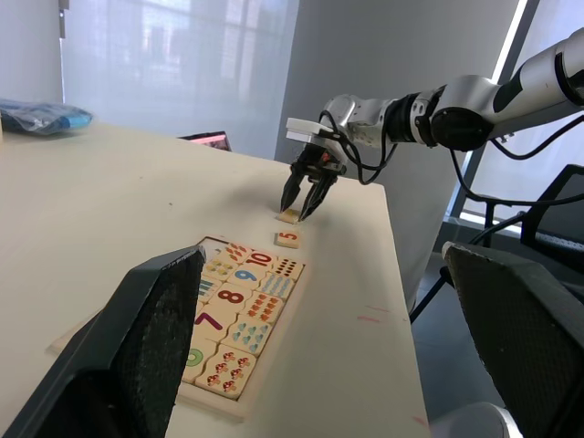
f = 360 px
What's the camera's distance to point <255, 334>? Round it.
~0.26 meters.
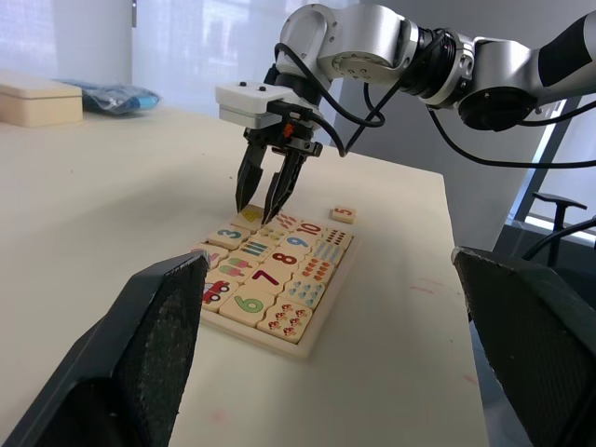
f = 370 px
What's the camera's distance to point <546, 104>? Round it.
~0.35 meters.
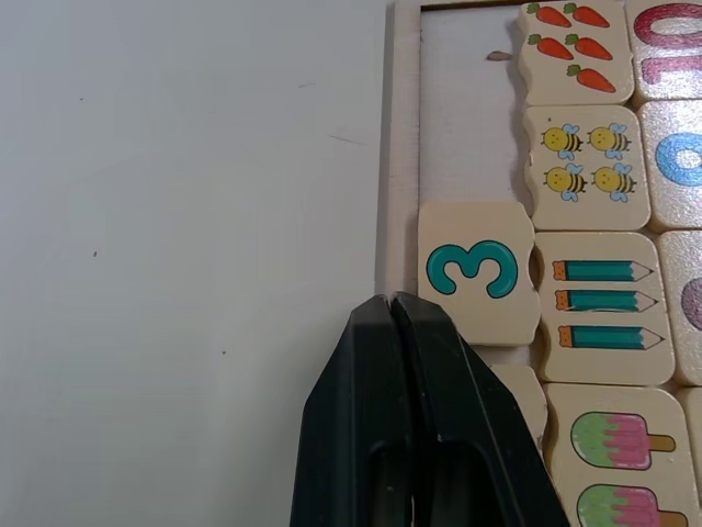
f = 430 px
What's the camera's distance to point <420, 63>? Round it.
~0.13 meters.
